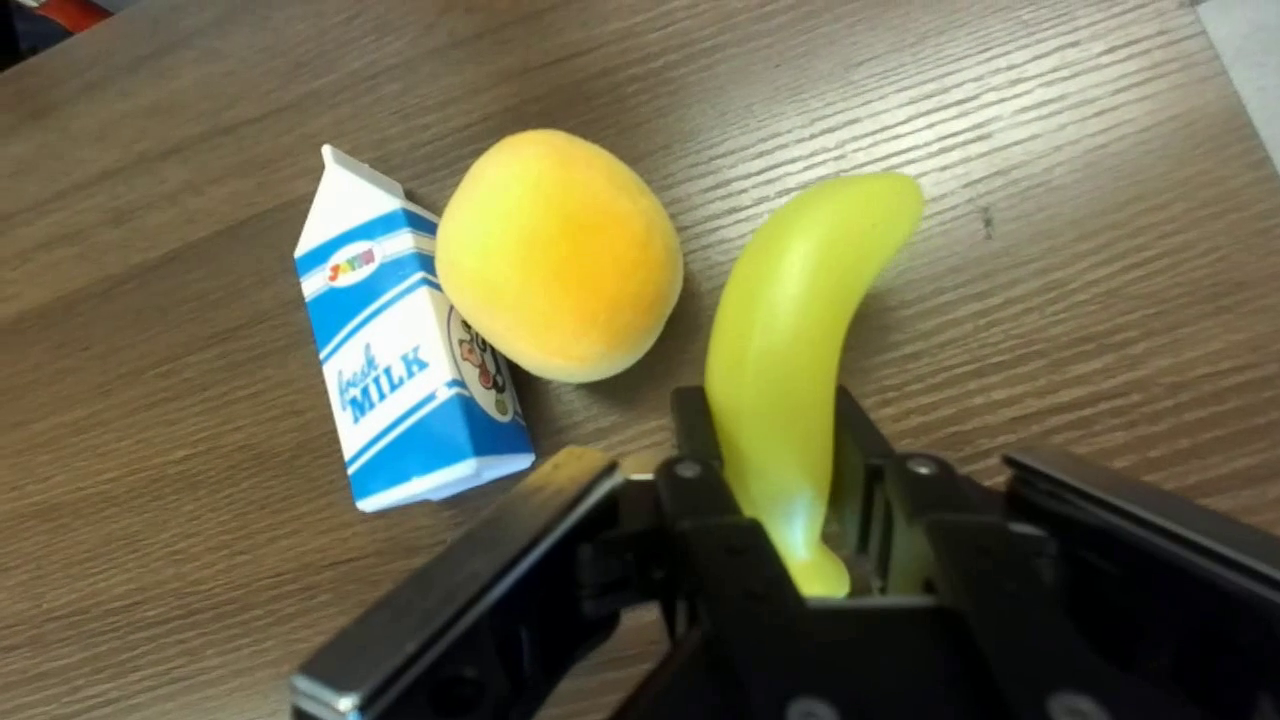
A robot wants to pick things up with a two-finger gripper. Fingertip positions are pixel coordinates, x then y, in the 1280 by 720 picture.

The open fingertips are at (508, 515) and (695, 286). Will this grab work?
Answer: No

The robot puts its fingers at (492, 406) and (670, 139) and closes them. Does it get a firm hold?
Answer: Yes

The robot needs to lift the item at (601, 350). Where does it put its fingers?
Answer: [[488, 385], [661, 149]]

